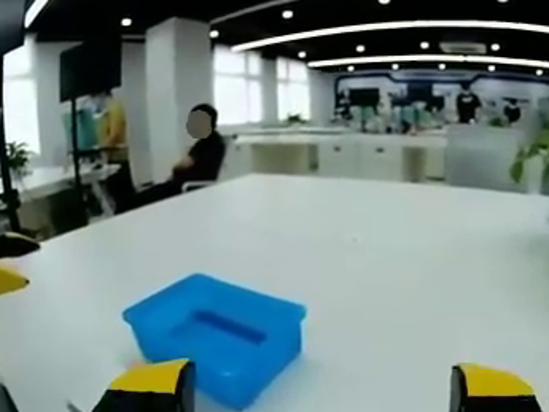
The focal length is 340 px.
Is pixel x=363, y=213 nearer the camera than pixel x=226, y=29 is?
yes
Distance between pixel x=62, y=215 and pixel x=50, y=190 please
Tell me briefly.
About 2.1 feet.
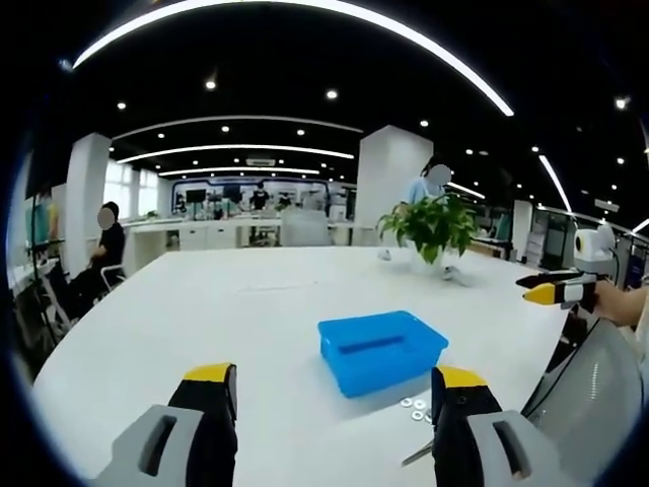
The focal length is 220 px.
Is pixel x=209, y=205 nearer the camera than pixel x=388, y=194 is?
no
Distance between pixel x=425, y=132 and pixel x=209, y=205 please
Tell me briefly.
About 16.3 feet.
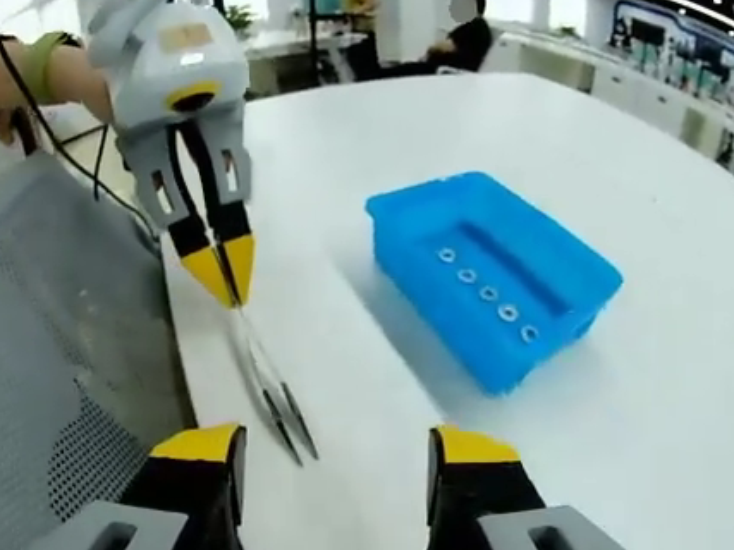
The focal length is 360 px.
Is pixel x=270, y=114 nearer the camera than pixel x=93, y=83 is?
no
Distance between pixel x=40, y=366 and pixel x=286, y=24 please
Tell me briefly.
About 14.3 feet.
